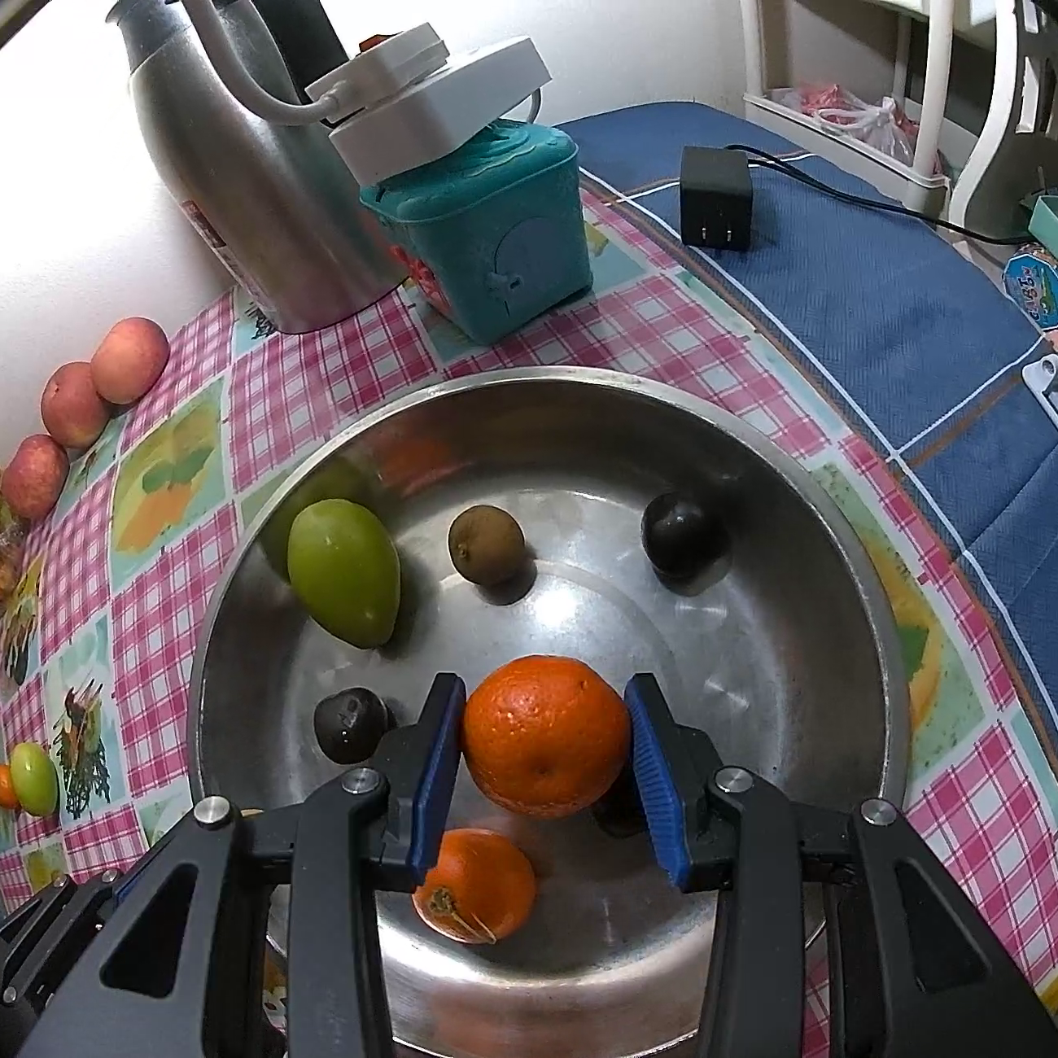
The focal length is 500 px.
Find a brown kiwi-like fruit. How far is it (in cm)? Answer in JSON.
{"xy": [484, 543], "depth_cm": 15.7}
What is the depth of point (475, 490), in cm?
18.4
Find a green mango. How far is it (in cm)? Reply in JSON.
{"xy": [343, 570], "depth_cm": 15.3}
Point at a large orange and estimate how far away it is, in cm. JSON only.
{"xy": [546, 736], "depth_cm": 9.8}
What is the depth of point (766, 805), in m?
0.07
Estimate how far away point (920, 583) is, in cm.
14.0
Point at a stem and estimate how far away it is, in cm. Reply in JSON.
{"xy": [443, 901], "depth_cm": 11.0}
